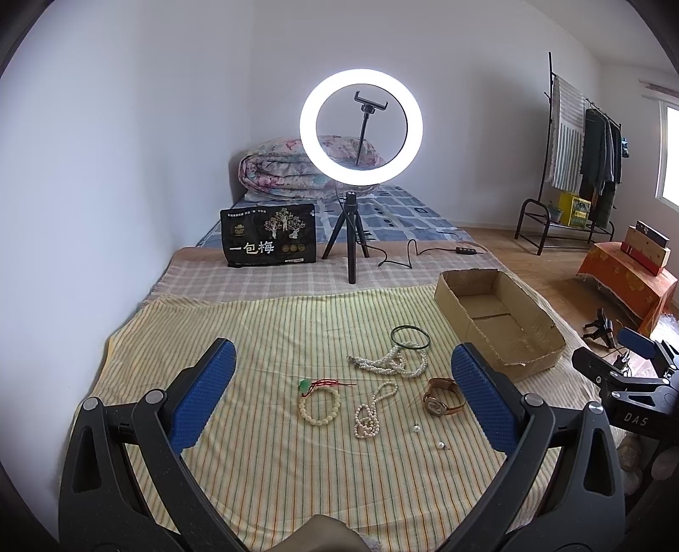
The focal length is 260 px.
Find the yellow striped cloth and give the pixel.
x=263, y=323

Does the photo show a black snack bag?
yep

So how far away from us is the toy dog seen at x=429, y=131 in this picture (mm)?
I can't answer that: there isn't a toy dog in the photo.

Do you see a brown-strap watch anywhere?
yep

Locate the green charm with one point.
x=305, y=386

